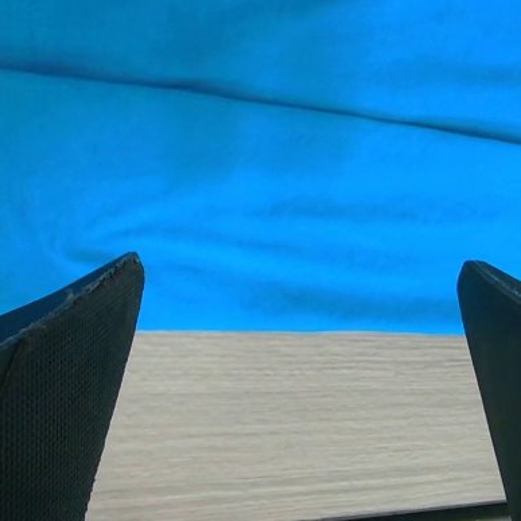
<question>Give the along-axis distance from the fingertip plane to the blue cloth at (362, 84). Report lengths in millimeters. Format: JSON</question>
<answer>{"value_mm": 105}</answer>
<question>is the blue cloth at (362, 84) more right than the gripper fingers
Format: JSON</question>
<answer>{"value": true}</answer>
